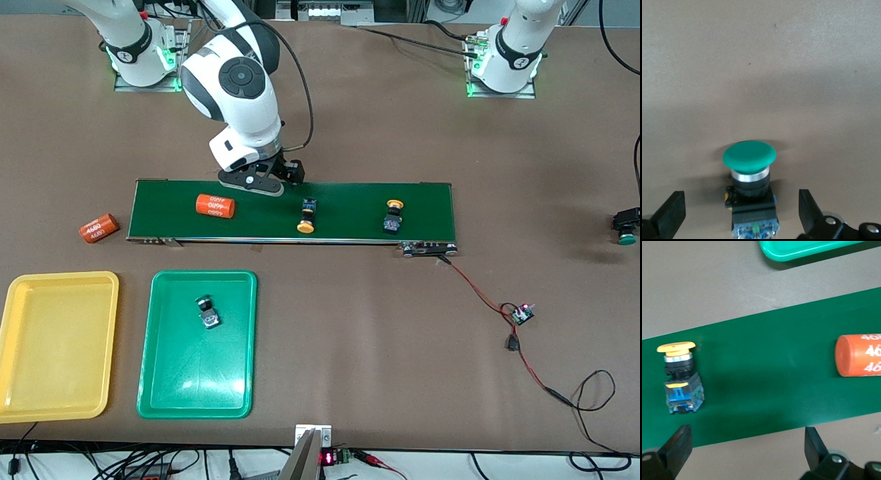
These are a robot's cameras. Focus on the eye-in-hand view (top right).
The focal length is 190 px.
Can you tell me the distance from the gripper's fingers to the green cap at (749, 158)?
Roughly 47 millimetres

